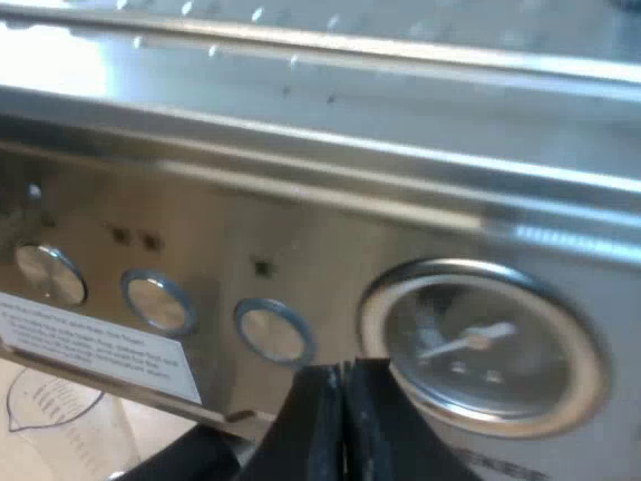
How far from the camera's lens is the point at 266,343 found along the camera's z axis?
6.02 inches

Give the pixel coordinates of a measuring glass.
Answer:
(54, 412)

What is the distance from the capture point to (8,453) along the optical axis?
458 millimetres

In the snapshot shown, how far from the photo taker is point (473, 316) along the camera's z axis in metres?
0.13

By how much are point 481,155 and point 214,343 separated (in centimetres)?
8.3

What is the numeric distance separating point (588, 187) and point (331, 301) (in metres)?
0.06

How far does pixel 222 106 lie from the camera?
125mm

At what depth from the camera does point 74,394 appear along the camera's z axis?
0.38m

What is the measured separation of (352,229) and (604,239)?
0.04m

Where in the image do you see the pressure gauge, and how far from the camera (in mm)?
(483, 345), 131 mm

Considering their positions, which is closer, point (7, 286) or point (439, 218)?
point (439, 218)

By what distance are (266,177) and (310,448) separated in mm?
53

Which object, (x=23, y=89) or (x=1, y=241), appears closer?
(x=23, y=89)

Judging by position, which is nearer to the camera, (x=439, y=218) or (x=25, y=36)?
(x=439, y=218)

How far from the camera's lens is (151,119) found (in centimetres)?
12.7

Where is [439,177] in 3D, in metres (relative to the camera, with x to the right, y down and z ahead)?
(0.019, -0.010, 0.109)

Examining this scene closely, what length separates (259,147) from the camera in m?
0.12

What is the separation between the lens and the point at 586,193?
10.1 cm

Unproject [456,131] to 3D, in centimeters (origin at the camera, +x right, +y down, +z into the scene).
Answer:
(2.2, -1.8, 11.2)
